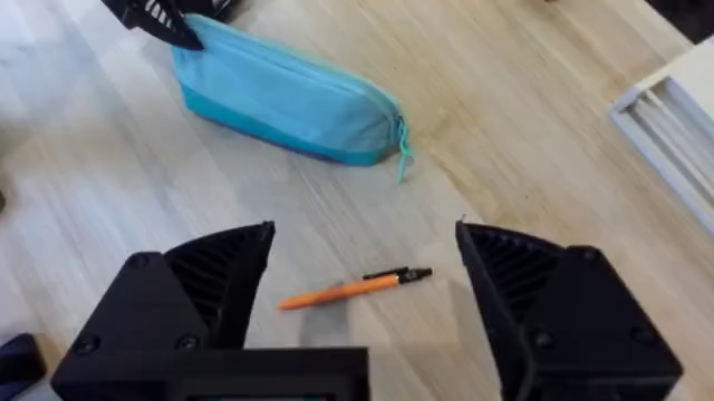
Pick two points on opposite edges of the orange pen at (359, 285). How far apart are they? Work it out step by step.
Actual size ≈ 14.6 cm
Endpoints: (278, 305), (430, 268)
Size in pixels = sqrt((430 - 278)^2 + (305 - 268)^2) = 156 px
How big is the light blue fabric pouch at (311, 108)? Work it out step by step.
Actual size ≈ 24.8 cm
Endpoints: (173, 55), (407, 145)
Size in pixels = sqrt((407 - 173)^2 + (145 - 55)^2) = 251 px
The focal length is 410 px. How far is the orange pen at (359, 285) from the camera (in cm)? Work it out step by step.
Depth = focal length * actual size / size in pixels = 410 * 14.6 / 156 = 38.4 cm
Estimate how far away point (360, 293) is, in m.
0.380
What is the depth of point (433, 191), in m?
0.410
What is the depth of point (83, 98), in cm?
44.8
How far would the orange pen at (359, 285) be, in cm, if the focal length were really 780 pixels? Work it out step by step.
Depth = focal length * actual size / size in pixels = 780 * 14.6 / 156 = 73.0 cm
